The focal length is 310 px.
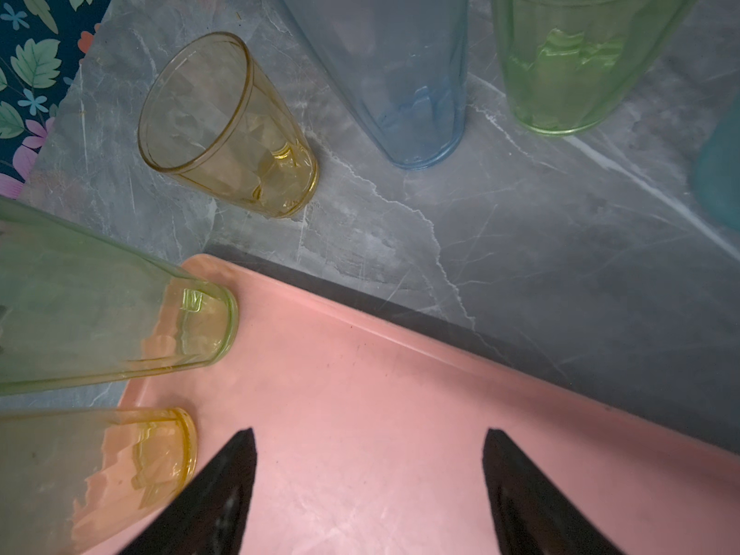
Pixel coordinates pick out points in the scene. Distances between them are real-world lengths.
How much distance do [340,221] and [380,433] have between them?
133 mm

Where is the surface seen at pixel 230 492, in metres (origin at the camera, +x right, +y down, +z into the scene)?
(-0.036, 0.051, 0.081)

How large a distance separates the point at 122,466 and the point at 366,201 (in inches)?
8.40

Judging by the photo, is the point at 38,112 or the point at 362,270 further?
the point at 38,112

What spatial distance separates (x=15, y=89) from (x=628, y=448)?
785mm

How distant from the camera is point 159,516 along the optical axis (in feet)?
0.206

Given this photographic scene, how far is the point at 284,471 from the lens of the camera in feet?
0.653

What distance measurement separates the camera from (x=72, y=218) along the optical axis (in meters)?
0.361

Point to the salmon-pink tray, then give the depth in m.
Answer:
(382,384), 0.189 m

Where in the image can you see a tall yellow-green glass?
(199, 312)

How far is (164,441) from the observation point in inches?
8.25

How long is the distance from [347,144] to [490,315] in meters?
0.157

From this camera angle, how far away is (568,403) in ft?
0.497

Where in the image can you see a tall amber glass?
(143, 457)

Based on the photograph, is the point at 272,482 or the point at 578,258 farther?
the point at 272,482

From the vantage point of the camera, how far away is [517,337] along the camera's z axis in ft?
0.562

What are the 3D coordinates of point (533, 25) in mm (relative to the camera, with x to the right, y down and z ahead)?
(64, -93, 120)

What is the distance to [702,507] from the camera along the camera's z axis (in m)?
0.131

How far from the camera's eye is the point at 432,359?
18.1 centimetres

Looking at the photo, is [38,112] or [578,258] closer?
[578,258]
